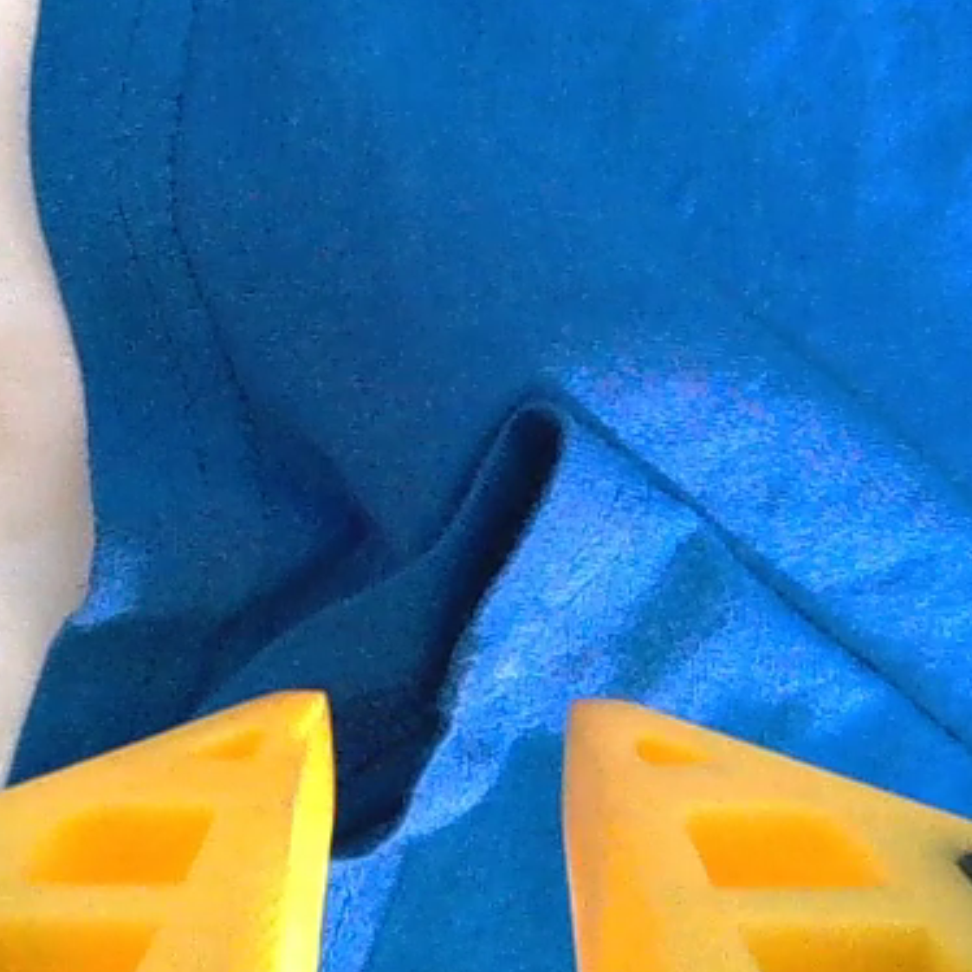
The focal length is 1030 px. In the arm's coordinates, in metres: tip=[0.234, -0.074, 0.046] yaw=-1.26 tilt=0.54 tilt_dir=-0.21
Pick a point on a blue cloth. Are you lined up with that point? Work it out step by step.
Blue cloth: pixel (669, 211)
Going straight down, the gripper lands at: (378, 664)
Gap right in the picture ≈ 0.039 m
Gap up in the picture ≈ 0.057 m
Picture right, in the arm's axes = (cos(yaw), sin(yaw)) = (cos(-1.26), sin(-1.26)) = (0.306, -0.952)
Picture up, in the arm's axes = (-sin(yaw), cos(yaw)) = (0.952, 0.306)
Move = gap right × picture right + gap up × picture up = 0.039 × (0.306, -0.952) + 0.057 × (0.952, 0.306) = (0.066, -0.020) m
Target = tip + move = (0.234, -0.074) + (0.066, -0.020) = (0.300, -0.094) m
Distance to move = √(0.066² + (-0.020)²) = 0.069 m
Lined up (within 0.02 m)? 0.069 ≥ 0.02, so no
